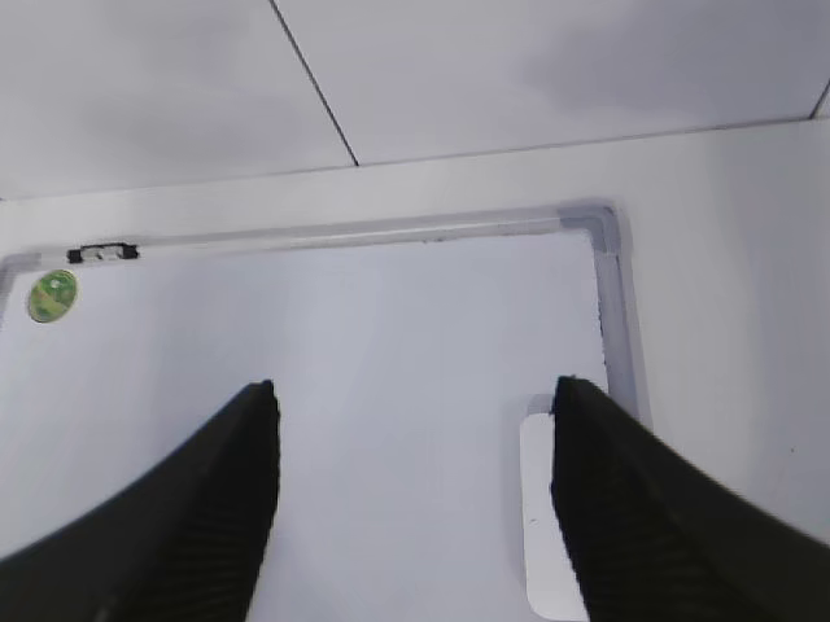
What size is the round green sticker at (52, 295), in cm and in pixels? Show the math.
True span ≈ 5.5 cm
Edges: (32, 316), (73, 275)
Span in pixels = √((73 − 32)² + (316 − 275)²) = 58 px
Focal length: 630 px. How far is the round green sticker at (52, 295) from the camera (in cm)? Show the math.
Distance = focal length × true span ÷ span in pixels = 630 × 5.5 ÷ 58 = 59.7 cm
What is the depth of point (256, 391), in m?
0.112
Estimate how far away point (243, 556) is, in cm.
9.7
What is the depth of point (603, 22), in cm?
45.0
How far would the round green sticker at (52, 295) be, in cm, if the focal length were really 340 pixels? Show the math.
Distance = focal length × true span ÷ span in pixels = 340 × 5.5 ÷ 58 = 32.2 cm
